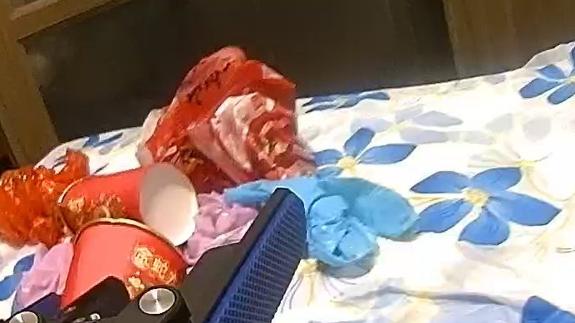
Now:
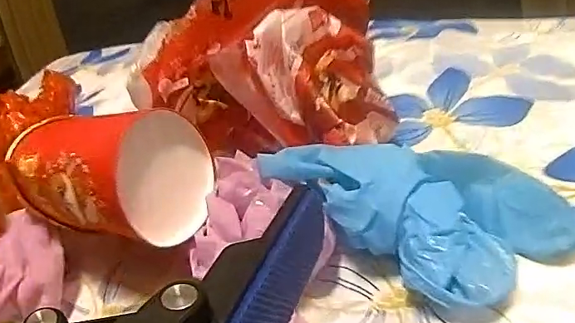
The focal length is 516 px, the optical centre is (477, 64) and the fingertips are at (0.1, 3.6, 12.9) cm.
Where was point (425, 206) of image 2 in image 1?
[321, 209]
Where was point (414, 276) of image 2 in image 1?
[314, 249]
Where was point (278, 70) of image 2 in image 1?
[234, 136]
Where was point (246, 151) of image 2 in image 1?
[217, 190]
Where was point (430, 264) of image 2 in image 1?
[323, 241]
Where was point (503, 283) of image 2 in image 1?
[366, 250]
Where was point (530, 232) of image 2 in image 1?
[389, 222]
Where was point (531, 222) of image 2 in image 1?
[389, 216]
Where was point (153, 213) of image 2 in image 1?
[162, 226]
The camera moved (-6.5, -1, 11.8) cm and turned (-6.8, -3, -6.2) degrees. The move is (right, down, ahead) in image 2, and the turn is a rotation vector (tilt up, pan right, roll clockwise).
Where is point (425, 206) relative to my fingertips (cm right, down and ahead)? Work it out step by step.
Same point in image 1: (321, 209)
Lens distortion: too large to triangulate
Depth ≈ 18.2 cm
Right of the camera ≈ -1.9 cm
Down from the camera ≈ 5.2 cm
Offset = (right, down, depth) − fingertips = (-1.9, 5.2, 18.2) − (0.1, 3.6, 12.9) = (-2.0, 1.6, 5.3) cm
Between the fingers? no
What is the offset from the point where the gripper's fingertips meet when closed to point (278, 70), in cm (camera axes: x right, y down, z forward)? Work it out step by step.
Same point in image 1: (234, 136)
Lens distortion: too large to triangulate
Depth ≈ 22.3 cm
Right of the camera ≈ -9.1 cm
Down from the camera ≈ 0.2 cm
Offset = (right, down, depth) − fingertips = (-9.1, 0.2, 22.3) − (0.1, 3.6, 12.9) = (-9.2, -3.4, 9.4) cm
Between the fingers? no
